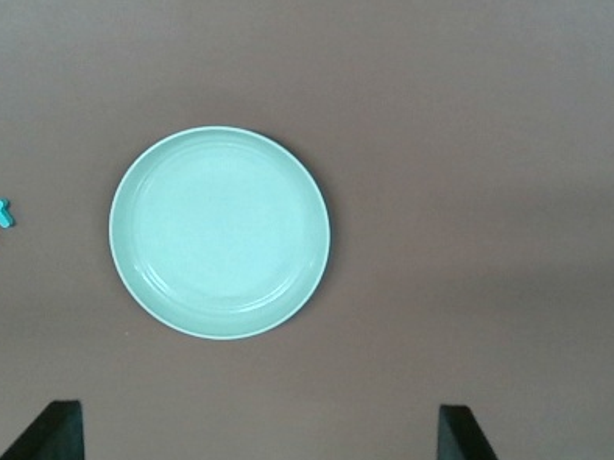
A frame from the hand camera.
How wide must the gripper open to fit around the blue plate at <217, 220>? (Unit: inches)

Somewhere near 7.8 inches.

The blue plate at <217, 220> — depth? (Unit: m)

Approximately 0.560 metres.

